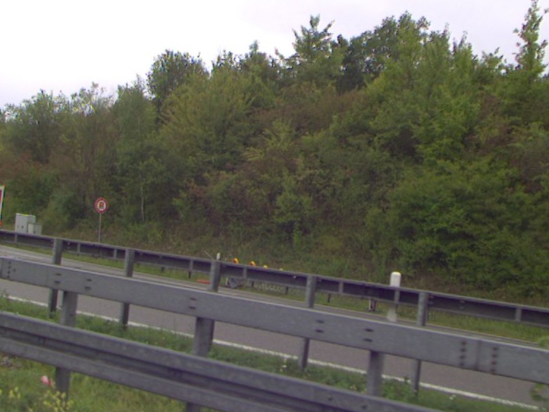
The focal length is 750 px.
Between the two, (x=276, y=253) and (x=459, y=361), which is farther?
(x=276, y=253)

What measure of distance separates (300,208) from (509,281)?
10695 mm

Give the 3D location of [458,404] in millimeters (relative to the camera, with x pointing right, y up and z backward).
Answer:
(1825, -1902, -7395)

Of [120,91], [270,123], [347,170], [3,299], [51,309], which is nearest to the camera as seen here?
[51,309]

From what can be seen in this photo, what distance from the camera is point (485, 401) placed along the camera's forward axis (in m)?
7.95

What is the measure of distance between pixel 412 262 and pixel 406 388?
76.1 ft

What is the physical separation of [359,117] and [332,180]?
4.42 metres

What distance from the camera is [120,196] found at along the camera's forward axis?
156ft

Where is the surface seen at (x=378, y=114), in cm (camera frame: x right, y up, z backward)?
(529, 448, -3883)

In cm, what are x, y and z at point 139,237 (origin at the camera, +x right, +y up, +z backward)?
(-786, -179, -4316)

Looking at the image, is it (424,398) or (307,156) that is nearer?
(424,398)

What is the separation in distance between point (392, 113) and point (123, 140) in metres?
16.8

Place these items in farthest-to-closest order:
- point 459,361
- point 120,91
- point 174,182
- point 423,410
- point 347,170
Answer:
point 120,91, point 174,182, point 347,170, point 423,410, point 459,361

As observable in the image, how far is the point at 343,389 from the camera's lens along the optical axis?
25.5ft

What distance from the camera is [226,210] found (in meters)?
39.6

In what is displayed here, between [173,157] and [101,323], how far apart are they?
33217 mm

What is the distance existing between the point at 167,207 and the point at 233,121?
255 inches

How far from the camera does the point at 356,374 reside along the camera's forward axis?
8.56m

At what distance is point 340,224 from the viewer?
114ft

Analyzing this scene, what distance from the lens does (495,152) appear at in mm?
29836

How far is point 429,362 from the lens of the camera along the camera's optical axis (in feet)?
14.4

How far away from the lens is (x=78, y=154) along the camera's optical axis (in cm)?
5157
